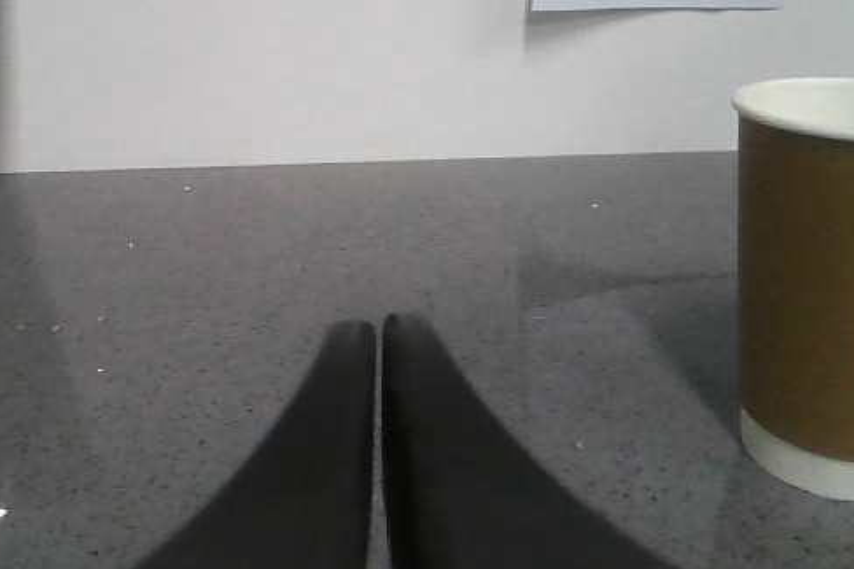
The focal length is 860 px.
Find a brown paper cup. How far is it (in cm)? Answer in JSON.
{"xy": [844, 160], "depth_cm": 25.5}
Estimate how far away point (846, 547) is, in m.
0.270
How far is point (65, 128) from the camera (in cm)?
63.0
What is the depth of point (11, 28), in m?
0.603
